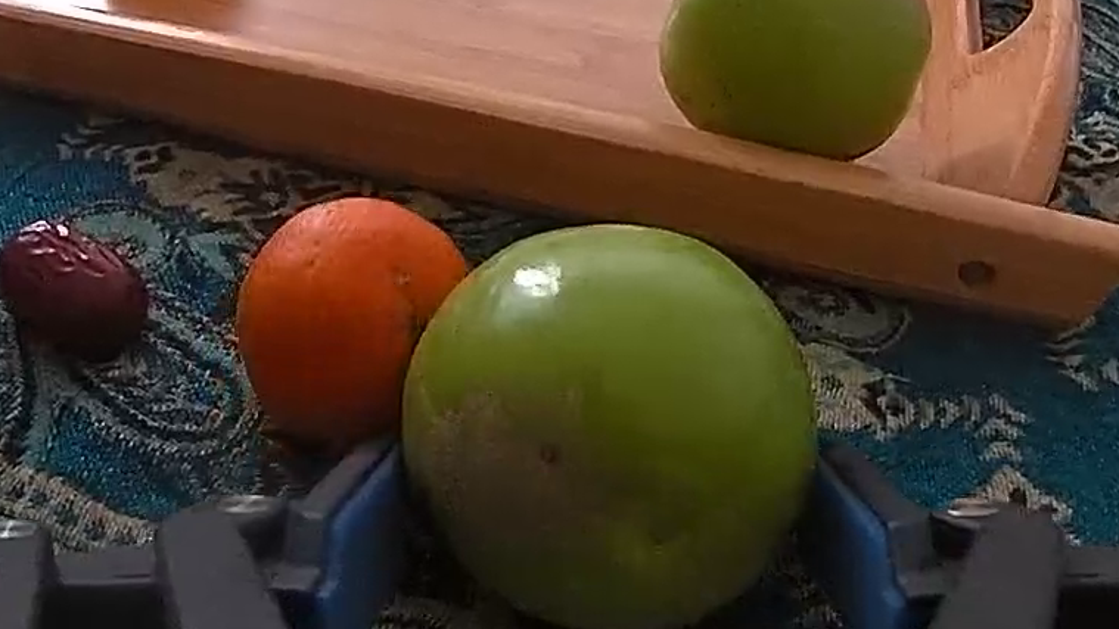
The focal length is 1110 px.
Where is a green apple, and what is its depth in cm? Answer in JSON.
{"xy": [606, 427], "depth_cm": 10.9}
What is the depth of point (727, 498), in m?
0.11
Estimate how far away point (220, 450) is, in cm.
16.9
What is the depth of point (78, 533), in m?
0.15
